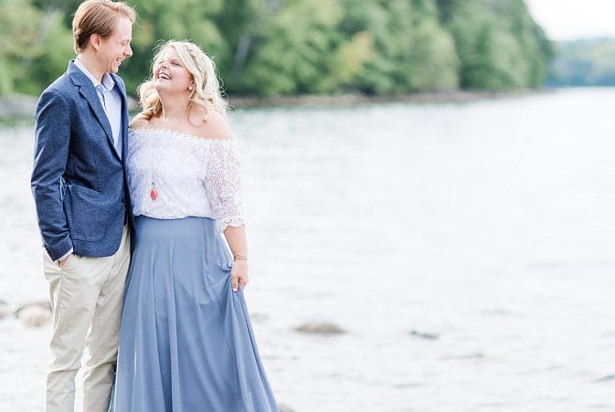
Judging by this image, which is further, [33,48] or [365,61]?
[365,61]

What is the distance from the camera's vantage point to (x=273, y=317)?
12471mm

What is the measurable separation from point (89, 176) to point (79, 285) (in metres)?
0.47

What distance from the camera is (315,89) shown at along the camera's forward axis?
66.8 metres

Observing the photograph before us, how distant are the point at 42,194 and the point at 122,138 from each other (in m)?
0.45

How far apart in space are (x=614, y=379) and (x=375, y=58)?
61.7 m

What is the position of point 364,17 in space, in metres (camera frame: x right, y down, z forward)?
(3.45, -11.47, 71.17)

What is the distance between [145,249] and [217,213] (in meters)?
0.36

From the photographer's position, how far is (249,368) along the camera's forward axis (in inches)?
206

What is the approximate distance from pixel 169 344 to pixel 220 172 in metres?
0.79

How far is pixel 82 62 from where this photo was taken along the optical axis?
502cm

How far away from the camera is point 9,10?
147ft

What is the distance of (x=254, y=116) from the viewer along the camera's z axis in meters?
50.8

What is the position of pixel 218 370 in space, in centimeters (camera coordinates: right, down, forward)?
(-40, 74, 521)

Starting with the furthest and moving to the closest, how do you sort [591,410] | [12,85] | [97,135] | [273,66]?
1. [273,66]
2. [12,85]
3. [591,410]
4. [97,135]

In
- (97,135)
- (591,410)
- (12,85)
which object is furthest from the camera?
(12,85)

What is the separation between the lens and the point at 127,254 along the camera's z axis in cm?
520

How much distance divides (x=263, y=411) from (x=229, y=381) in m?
0.20

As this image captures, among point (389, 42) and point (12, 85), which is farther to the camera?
point (389, 42)

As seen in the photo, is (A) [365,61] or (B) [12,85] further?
(A) [365,61]

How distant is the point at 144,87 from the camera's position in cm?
534

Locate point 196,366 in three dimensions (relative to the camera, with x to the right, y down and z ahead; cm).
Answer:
(-49, 71, 517)

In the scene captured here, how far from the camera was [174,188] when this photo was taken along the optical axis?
5.12 metres
